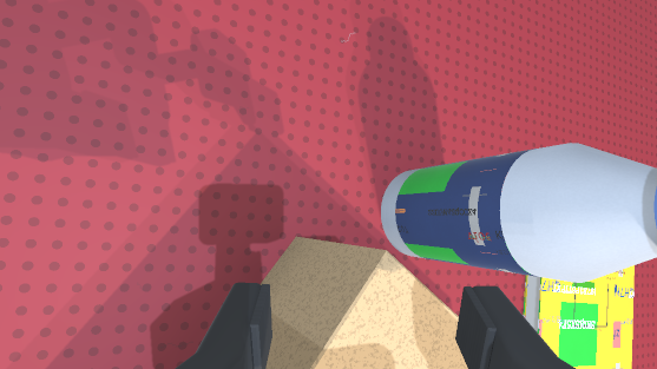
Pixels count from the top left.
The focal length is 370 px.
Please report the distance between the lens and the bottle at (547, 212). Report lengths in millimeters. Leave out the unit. 133
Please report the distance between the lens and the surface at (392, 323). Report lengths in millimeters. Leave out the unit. 121
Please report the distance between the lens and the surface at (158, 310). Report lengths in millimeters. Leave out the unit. 170
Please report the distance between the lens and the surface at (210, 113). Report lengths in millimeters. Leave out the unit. 187
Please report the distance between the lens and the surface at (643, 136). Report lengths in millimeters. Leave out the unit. 360
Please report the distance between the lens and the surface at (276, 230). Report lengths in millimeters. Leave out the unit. 197
